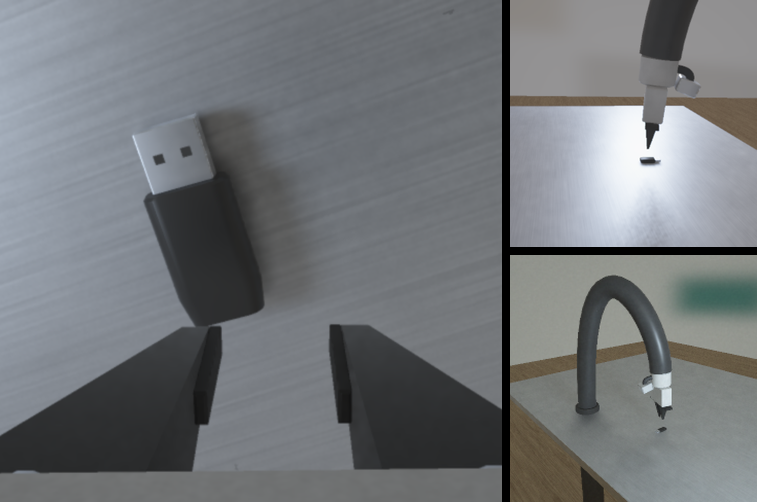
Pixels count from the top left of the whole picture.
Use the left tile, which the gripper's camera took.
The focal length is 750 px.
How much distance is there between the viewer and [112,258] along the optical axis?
15.2cm

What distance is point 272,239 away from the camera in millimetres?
149

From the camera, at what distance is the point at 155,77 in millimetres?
140

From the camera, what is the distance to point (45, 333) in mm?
159

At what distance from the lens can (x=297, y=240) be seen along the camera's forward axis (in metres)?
0.15

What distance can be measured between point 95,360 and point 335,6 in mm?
86

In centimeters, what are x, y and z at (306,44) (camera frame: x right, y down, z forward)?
(1.0, -3.8, 13.6)

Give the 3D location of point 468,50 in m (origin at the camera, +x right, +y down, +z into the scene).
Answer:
(0.040, -0.037, 0.135)

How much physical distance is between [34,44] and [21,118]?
0.046 feet

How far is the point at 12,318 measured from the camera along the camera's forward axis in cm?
15.8

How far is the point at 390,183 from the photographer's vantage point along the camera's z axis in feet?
0.47

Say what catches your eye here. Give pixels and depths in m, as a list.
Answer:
- plug [199,224]: 0.140 m

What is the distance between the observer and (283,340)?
15.6 centimetres
